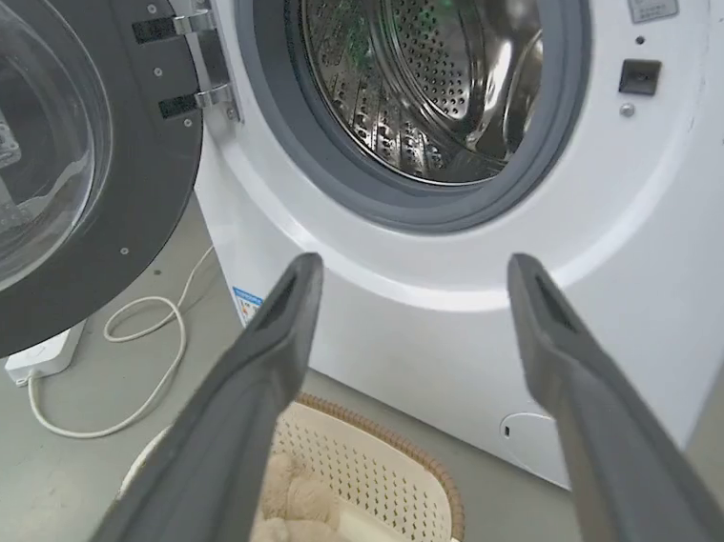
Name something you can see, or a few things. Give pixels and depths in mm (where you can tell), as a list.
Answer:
- door [111,215]: 493 mm
- steel drum [424,45]: 720 mm
- white cable [180,344]

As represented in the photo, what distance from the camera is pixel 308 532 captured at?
45.7 centimetres

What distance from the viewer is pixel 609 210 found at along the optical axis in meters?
0.330

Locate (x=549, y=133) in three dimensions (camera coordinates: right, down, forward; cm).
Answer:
(13.7, -10.1, 32.6)

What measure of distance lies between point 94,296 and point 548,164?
0.475m

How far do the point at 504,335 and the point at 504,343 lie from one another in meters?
0.011

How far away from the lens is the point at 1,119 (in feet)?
1.255

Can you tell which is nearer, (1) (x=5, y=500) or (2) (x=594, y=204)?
(2) (x=594, y=204)

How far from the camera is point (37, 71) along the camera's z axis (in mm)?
382

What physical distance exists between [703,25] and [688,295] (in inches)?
7.04

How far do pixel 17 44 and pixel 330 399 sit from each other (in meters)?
0.543

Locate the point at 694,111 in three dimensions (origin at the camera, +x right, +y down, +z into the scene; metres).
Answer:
(0.196, -0.094, 0.252)

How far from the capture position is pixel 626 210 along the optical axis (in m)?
0.321

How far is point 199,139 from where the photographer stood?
515 millimetres

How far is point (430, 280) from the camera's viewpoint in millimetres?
485

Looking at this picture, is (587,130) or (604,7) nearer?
(604,7)

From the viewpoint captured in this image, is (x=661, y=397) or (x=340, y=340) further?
(x=340, y=340)

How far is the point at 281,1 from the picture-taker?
0.458 m
